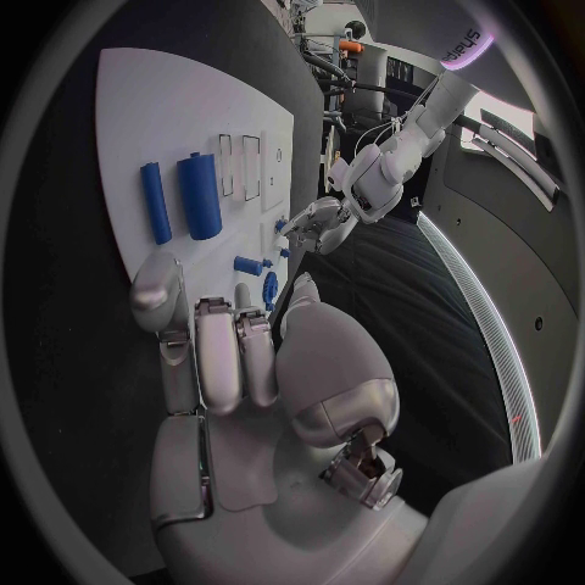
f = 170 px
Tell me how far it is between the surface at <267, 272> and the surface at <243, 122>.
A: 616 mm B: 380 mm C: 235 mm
C: 235 mm
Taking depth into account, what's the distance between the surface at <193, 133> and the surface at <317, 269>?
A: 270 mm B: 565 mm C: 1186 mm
C: 1186 mm
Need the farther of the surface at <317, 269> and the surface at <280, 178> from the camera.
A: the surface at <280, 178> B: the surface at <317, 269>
B: the surface at <317, 269>
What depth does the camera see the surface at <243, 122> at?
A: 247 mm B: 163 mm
B: 163 mm
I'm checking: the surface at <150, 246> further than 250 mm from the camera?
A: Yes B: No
B: No
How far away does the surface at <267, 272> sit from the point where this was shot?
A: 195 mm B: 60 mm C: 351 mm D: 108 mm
C: 351 mm
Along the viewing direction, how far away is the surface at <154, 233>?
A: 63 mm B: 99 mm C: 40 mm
B: 99 mm
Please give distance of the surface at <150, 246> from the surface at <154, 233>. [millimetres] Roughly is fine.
10 mm
